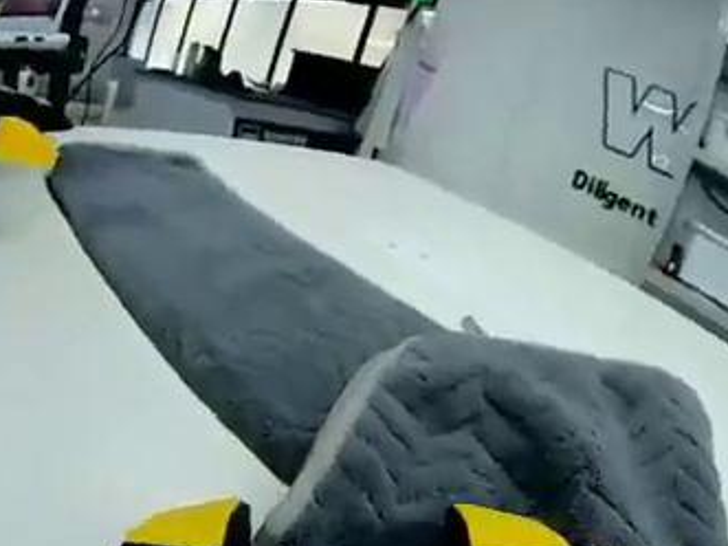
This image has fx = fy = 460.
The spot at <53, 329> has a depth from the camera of 7.0in.
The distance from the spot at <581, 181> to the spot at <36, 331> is 104.4in.
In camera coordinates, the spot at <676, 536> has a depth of 4.8in.
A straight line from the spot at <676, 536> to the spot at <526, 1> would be 115.1in long.
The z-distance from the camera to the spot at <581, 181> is 93.6in.
